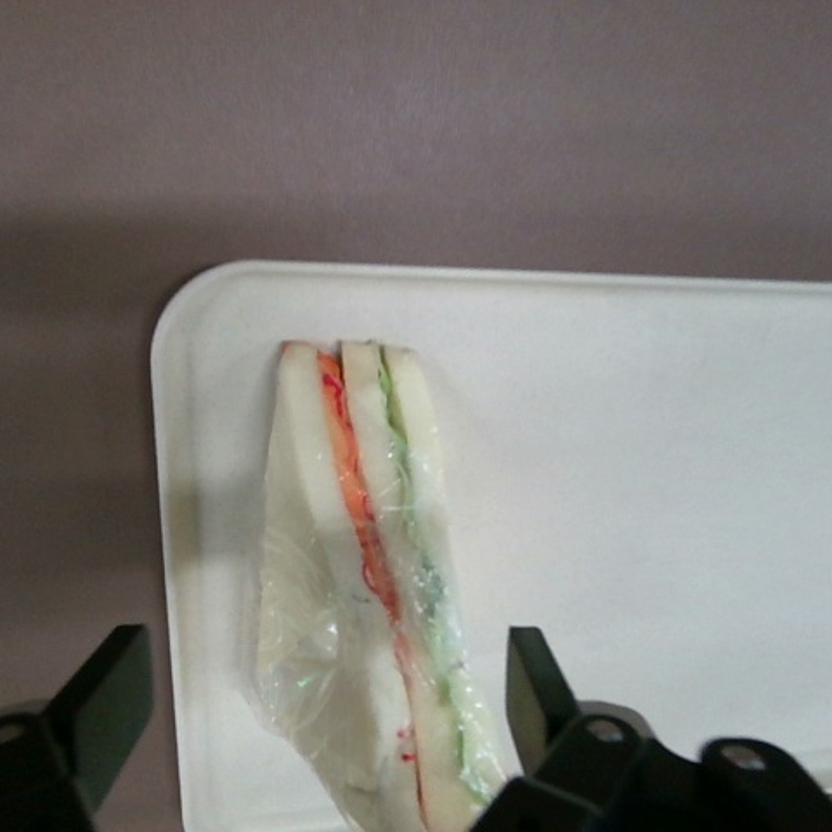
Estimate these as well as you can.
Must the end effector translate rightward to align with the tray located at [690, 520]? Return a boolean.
true
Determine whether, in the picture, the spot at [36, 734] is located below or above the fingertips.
below
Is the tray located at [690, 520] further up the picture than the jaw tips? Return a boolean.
true
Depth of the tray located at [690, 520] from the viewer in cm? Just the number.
29.1
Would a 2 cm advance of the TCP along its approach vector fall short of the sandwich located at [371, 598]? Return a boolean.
true
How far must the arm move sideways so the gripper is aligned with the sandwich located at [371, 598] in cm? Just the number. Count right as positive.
0.9
